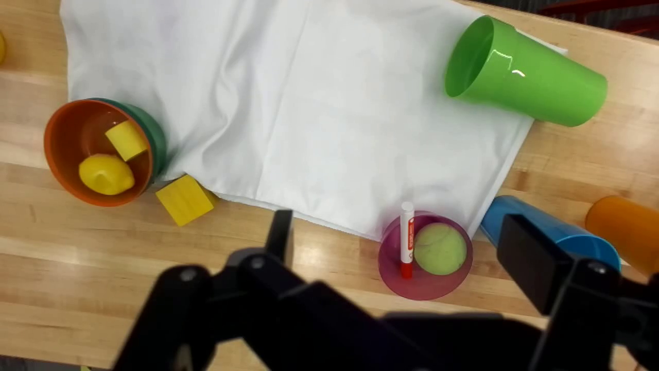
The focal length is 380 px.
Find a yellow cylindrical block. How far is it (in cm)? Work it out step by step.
Pixel: (127, 140)
Edge pixels: (117, 124), (138, 154)
Span in the image = √((138 - 117)² + (154 - 124)²) = 37 px
Real span ≈ 3.8 cm
Distance = focal length × real span / span in the image = 380 × 3.8 / 37 = 39.0 cm
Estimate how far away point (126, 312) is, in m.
0.552
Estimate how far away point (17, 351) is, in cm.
56.9
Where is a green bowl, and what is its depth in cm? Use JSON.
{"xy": [157, 141], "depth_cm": 42.7}
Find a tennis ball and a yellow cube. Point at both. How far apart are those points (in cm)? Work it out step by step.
Tennis ball: at (440, 249), depth ≈ 46.1 cm
Yellow cube: at (185, 200), depth ≈ 45.4 cm
Offset in the image plane ≈ 31.4 cm
Depth offset = 46.1 - 45.4 = 0.7 cm
Distance = √(offset in the image plane² + depth offset²) = √(31.4² + 0.7²) = 31.4 cm
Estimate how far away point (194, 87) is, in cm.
45.0
